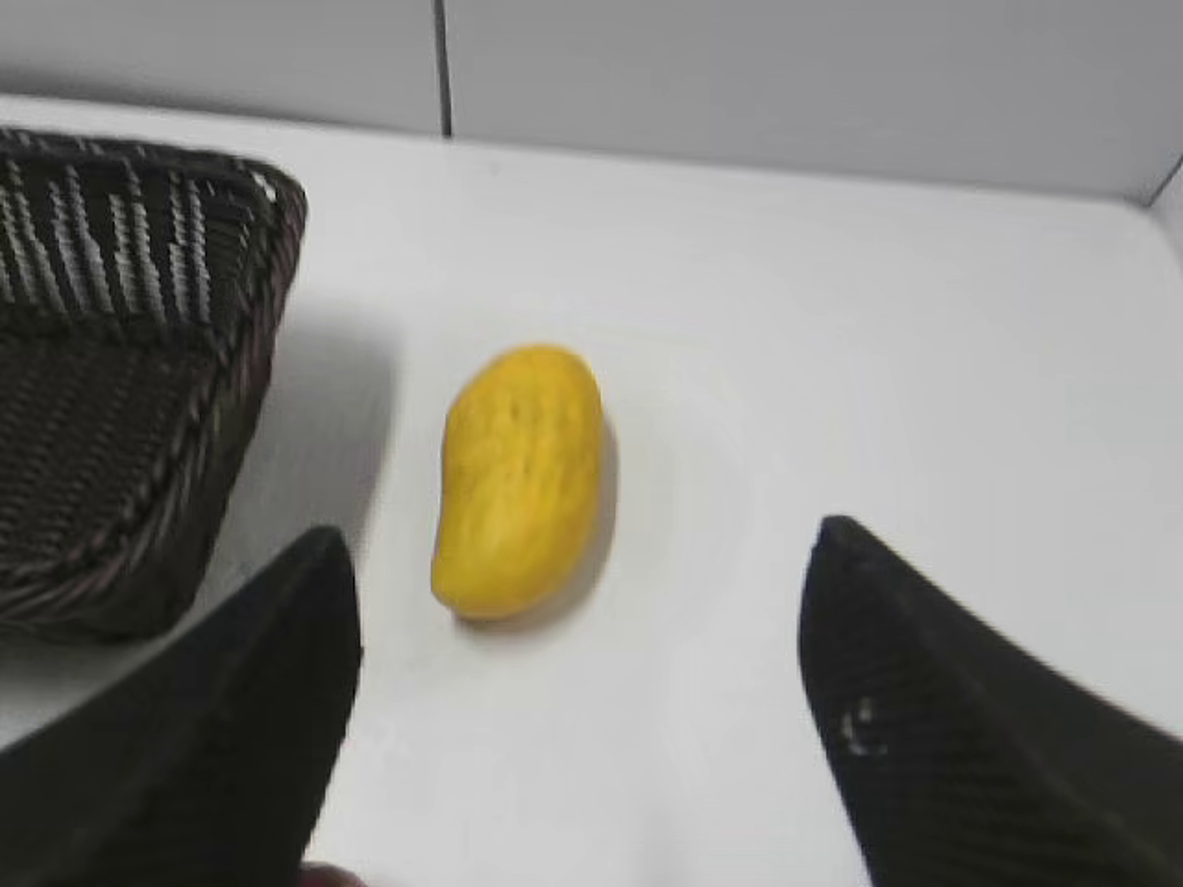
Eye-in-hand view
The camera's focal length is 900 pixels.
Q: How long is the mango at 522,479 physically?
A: The overall length of the mango at 522,479 works out to 11 cm.
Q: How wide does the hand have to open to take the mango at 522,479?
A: The width across the mango at 522,479 works out to 6 cm.
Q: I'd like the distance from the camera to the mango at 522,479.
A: The estimated depth of the mango at 522,479 from the camera is 32 cm.
